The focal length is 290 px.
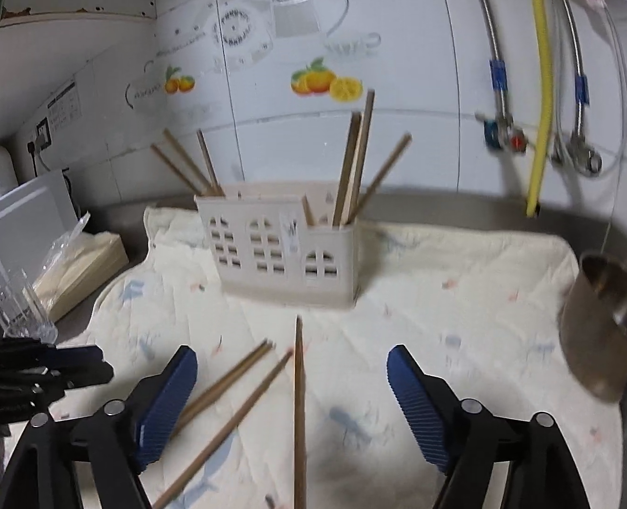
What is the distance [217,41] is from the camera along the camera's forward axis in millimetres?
337

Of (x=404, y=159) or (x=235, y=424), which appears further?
(x=404, y=159)

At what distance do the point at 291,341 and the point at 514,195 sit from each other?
1.234 ft

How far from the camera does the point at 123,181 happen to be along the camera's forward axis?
0.511 metres

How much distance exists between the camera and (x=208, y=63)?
359 millimetres

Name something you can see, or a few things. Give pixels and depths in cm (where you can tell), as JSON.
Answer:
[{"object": "single chopstick", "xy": [299, 423], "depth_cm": 21.3}, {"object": "white wall tiles", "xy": [408, 94], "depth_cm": 32.9}, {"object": "bright yellow hose", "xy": [546, 94]}, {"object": "cream-white utensil caddy", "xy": [285, 254], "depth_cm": 32.3}]

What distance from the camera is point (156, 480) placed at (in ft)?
0.513

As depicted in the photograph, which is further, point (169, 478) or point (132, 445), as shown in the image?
point (169, 478)

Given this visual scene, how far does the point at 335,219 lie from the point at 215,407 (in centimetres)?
21.8

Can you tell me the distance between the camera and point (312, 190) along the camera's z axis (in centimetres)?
34.1

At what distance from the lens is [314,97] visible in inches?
14.25

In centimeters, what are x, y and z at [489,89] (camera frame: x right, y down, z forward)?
(24.2, -22.5, 29.0)

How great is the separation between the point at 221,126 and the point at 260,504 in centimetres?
48.1

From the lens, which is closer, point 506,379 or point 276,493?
point 276,493

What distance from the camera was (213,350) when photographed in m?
0.298

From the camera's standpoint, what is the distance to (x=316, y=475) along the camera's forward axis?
17.0 cm

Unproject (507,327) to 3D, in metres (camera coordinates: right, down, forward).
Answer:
(0.235, 0.082, 0.281)

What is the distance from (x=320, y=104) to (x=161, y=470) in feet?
1.510
